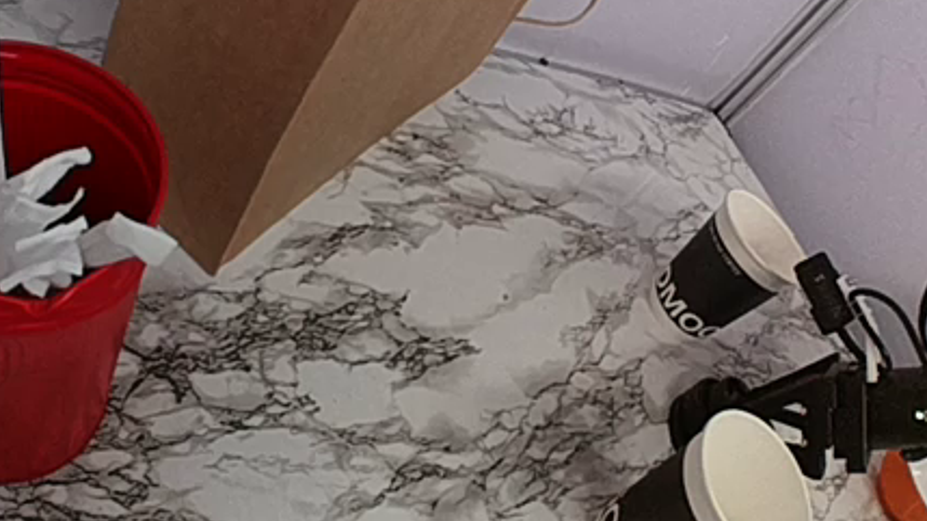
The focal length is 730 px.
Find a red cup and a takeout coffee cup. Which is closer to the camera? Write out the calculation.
Red cup: at (1, 379), depth: about 20.0 cm
Takeout coffee cup: at (742, 256), depth: about 50.2 cm
Depths: 20.0 < 50.2
Closer: red cup
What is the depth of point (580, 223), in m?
0.601
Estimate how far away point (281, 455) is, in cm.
35.0
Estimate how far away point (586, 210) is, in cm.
61.7
